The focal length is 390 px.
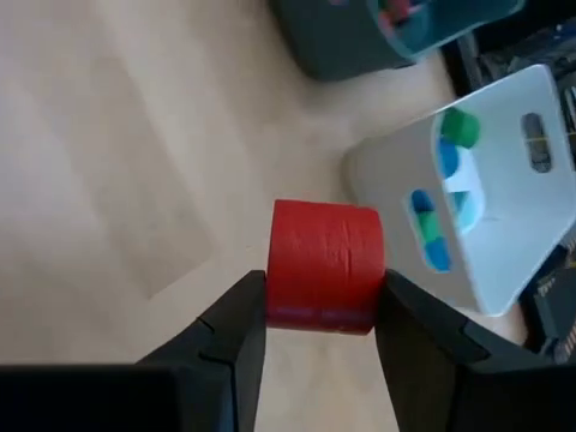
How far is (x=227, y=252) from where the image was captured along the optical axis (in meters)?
0.228

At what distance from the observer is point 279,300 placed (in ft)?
0.317

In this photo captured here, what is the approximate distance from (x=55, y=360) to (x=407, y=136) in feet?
0.749

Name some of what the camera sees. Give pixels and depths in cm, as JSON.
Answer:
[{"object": "small red block", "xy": [325, 267], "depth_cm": 9.7}, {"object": "white tray", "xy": [474, 216], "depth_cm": 38.3}, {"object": "teal tray", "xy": [379, 29], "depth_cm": 20.4}]

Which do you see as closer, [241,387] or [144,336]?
[241,387]

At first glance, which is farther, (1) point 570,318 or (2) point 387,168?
(1) point 570,318

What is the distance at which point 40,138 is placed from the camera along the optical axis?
174 mm

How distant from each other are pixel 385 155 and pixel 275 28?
113mm

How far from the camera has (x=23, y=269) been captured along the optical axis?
6.57 inches

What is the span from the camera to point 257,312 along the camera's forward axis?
0.263 ft

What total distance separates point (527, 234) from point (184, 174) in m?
0.301

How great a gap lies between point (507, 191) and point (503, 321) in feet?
0.466

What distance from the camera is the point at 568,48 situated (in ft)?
7.311

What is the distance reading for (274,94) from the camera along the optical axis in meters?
0.256

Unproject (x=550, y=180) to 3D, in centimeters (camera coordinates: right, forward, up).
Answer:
(24.3, 35.9, 3.3)

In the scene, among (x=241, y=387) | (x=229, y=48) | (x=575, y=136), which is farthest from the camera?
(x=575, y=136)

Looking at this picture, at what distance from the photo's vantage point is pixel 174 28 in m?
0.217

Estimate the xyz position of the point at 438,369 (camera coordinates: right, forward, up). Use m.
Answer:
(0.026, 0.067, -0.027)
